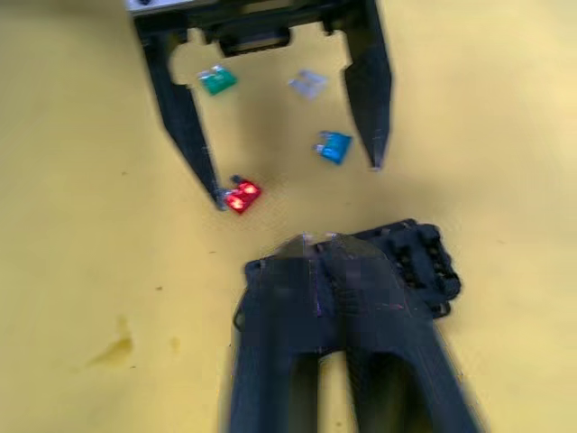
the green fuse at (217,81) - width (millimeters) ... 19
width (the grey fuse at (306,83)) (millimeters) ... 20
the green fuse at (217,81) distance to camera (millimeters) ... 213
